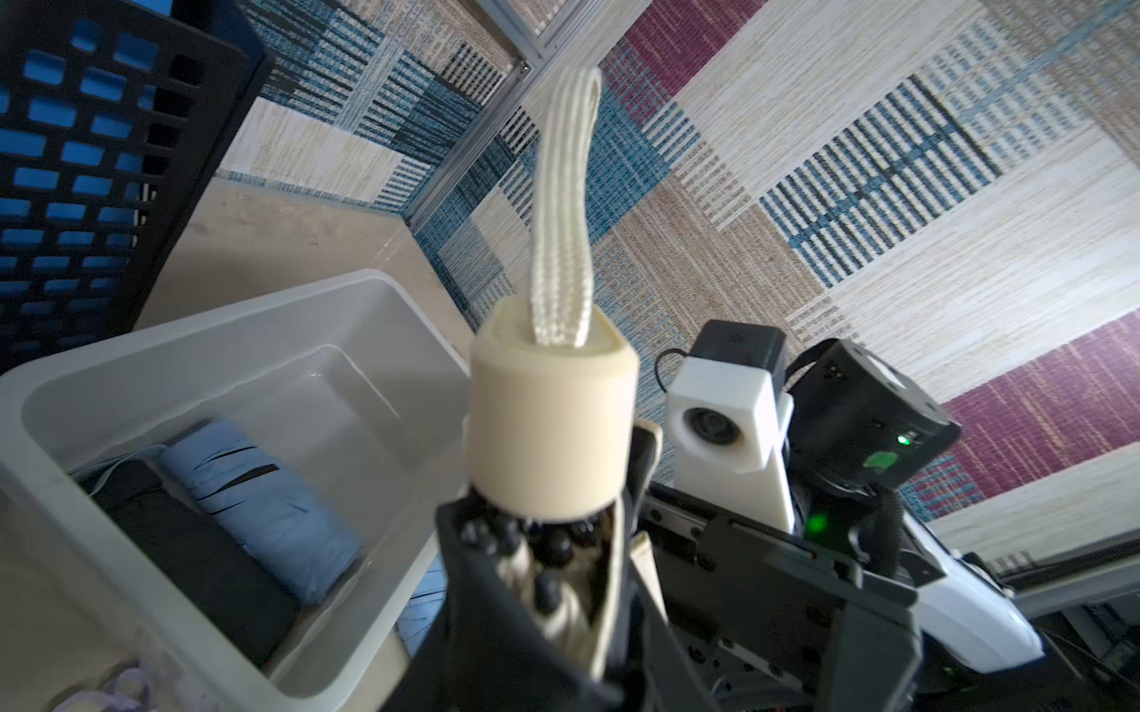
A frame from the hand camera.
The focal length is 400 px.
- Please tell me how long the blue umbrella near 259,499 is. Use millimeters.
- Around 160 millimeters long.
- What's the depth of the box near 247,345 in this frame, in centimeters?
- Depth: 31.9 centimeters.
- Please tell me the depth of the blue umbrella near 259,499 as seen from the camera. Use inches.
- That's 12.3 inches.
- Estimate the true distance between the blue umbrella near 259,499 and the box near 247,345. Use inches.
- Best guess: 4.5 inches.
